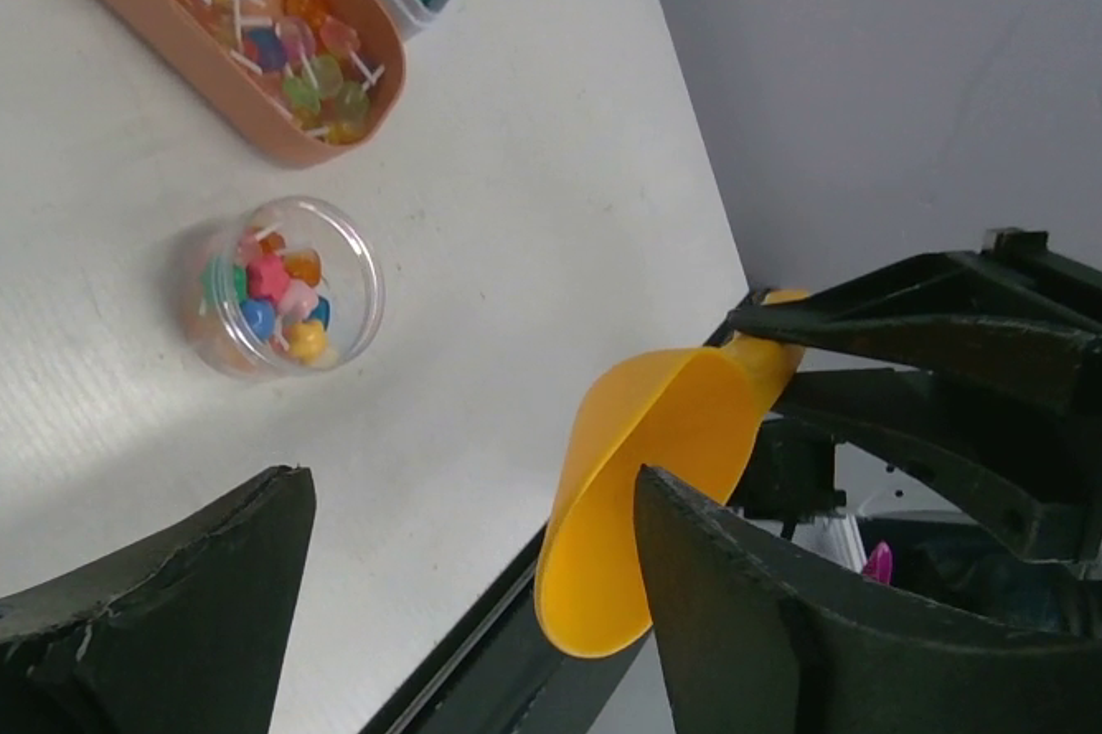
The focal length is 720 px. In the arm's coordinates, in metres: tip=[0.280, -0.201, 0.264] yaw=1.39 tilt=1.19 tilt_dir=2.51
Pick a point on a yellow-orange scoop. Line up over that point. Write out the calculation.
Yellow-orange scoop: at (696, 429)
Spot straight below the gripper: (72, 479)
Gap right in the picture ~ 0.106 m
Gap up in the picture ~ 0.017 m
Picture right, in the arm's axes = (cos(yaw), sin(yaw)) = (cos(1.39), sin(1.39)) = (0.180, 0.984)
Picture up, in the arm's axes = (-sin(yaw), cos(yaw)) = (-0.984, 0.180)
Move = gap right * picture right + gap up * picture up = 0.106 * (0.180, 0.984) + 0.017 * (-0.984, 0.180) = (0.002, 0.107) m
Goal = tip + move = (0.280, -0.201) + (0.002, 0.107) = (0.282, -0.094) m
Distance to move = sqrt(0.002**2 + 0.107**2) = 0.107 m
Already lined up (within 0.02 m)? 0.107 >= 0.02, so no
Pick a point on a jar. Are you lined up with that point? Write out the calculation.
Jar: at (284, 281)
Spot straight below the gripper: (72, 479)
Gap right in the picture ~ 0.075 m
Gap up in the picture ~ 0.097 m
Picture right, in the arm's axes = (cos(yaw), sin(yaw)) = (cos(1.39), sin(1.39)) = (0.180, 0.984)
Picture up, in the arm's axes = (-sin(yaw), cos(yaw)) = (-0.984, 0.180)
Move = gap right * picture right + gap up * picture up = 0.075 * (0.180, 0.984) + 0.097 * (-0.984, 0.180) = (-0.082, 0.091) m
Goal = tip + move = (0.280, -0.201) + (-0.082, 0.091) = (0.198, -0.110) m
Distance to move = sqrt((-0.082)**2 + 0.091**2) = 0.122 m
Lined up (within 0.02 m)? 0.122 >= 0.02, so no
